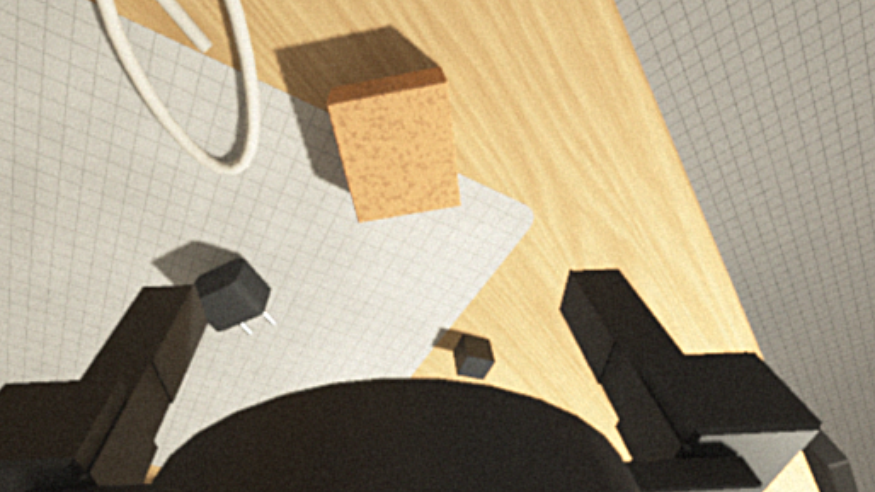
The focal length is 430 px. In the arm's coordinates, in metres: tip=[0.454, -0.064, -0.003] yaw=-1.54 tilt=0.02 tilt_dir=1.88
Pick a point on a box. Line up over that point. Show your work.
Box: pixel (397, 143)
Spot straight below the gripper: (383, 162)
Offset right in the image: about 0.006 m
Offset up in the image: about 0.009 m
Image right, in the arm's axes = (cos(yaw), sin(yaw)) = (cos(-1.54), sin(-1.54)) = (0.031, -1.000)
Image up, in the arm's axes = (-sin(yaw), cos(yaw)) = (1.000, 0.031)
Move = offset right * image right + offset up * image up = 0.006 * (0.031, -1.000) + 0.009 * (1.000, 0.031) = (0.009, -0.006) m
Target = tip + move = (0.454, -0.064) + (0.009, -0.006) = (0.463, -0.070) m
Length of the move = sqrt(0.009^2 + (-0.006)^2) = 0.011 m
Lined up before moving (within 0.02 m)? 0.011 < 0.02, so yes
